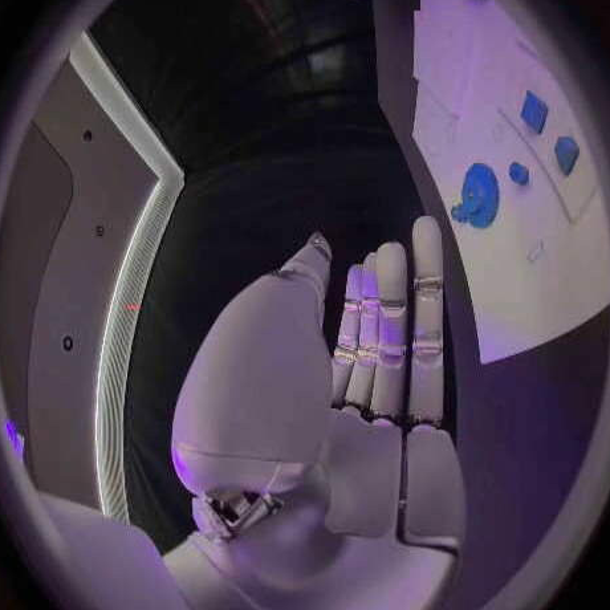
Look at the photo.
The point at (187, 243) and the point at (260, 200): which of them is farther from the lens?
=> The point at (187, 243).
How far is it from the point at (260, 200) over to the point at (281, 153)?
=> 0.296 m.
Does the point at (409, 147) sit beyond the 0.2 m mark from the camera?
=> Yes.
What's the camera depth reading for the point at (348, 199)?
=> 0.661 m.
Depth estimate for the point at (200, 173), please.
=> 1.239 m.
